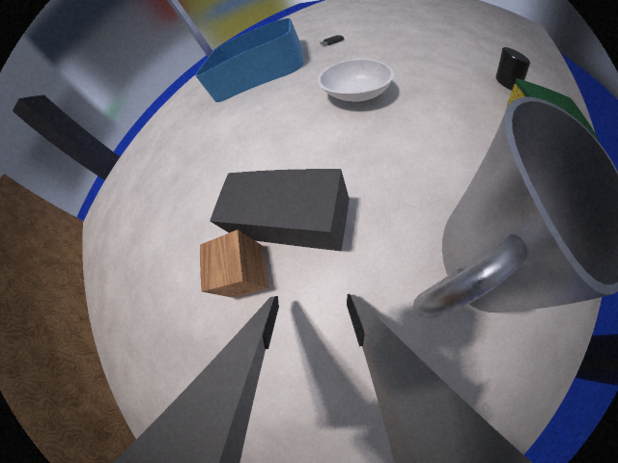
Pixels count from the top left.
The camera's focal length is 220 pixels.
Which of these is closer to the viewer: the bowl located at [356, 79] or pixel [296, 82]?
the bowl located at [356, 79]
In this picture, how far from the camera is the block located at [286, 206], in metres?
0.122 metres
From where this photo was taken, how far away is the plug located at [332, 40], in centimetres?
25.7 centimetres
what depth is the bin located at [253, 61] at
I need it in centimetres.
22.4 centimetres
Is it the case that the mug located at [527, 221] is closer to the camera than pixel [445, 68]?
yep
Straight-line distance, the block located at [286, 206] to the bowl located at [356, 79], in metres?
0.187 metres
